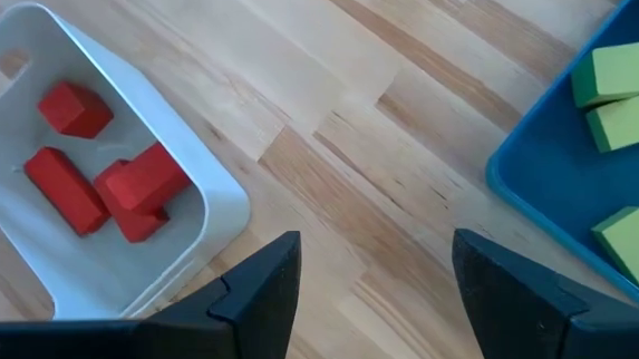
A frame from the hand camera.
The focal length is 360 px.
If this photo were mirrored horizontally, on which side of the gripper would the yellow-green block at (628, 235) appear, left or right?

left

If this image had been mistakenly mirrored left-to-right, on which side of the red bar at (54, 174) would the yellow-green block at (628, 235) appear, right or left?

left

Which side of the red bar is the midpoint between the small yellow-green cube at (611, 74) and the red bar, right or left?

right

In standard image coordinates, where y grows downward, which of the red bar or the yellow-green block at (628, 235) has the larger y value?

the yellow-green block

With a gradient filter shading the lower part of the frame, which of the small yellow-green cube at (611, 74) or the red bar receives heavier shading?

the red bar

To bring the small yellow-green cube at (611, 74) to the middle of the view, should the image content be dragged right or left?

left

